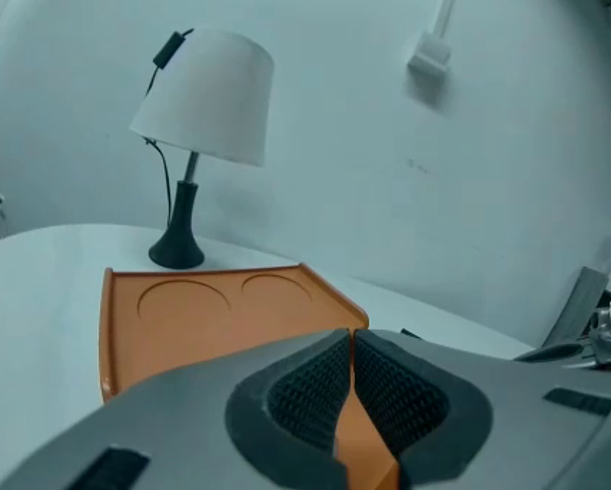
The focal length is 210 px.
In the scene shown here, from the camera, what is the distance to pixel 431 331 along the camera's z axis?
37.6 centimetres

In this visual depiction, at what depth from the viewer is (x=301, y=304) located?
0.254 meters

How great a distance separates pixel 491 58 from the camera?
1.059ft

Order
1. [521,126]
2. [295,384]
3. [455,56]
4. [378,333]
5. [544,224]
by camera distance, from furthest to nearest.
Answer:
[544,224], [521,126], [455,56], [378,333], [295,384]

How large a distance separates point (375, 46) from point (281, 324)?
0.587 metres

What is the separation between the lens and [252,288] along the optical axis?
10.05 inches

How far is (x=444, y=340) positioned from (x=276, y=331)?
0.347 meters

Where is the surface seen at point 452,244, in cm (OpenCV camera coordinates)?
(38.9, 0.5, 49.1)

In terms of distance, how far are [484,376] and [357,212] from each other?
0.457 meters

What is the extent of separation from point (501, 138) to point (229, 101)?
65.1 centimetres

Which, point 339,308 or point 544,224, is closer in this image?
point 339,308

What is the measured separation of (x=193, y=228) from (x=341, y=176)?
1.250 feet

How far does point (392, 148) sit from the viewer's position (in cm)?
43.7

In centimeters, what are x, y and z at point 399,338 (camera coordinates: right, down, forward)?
(4.4, 4.6, 9.4)

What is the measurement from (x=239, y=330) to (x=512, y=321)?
2.985 ft

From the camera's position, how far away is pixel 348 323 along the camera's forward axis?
0.239 m

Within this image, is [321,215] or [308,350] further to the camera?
[321,215]

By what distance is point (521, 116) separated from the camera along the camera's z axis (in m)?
0.361

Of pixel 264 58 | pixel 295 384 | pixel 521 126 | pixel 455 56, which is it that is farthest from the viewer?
pixel 521 126

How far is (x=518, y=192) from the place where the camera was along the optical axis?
429mm

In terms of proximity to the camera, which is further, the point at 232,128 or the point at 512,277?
the point at 512,277

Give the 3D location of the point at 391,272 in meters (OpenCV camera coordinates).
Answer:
(0.217, 0.075, 0.524)

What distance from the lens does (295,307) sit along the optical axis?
24.5 cm
